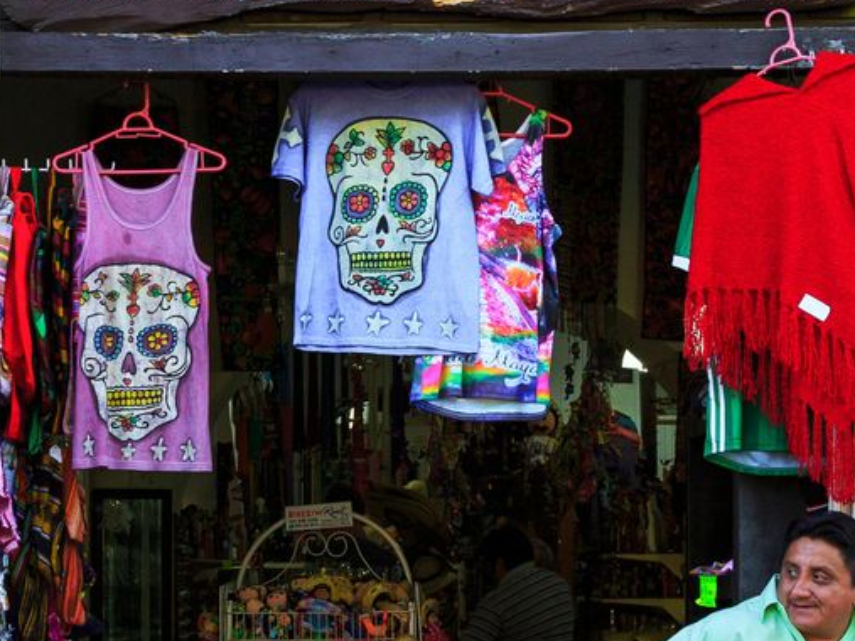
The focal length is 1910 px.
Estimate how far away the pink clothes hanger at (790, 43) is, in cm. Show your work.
Opposite edges: (782, 7), (782, 71)
Physical size ≈ 16.6 cm
Apparent size = 71 - 7 = 64 px
Depth = focal length · physical size / apparent size = 1910 · 16.6 / 64 = 495.4 cm
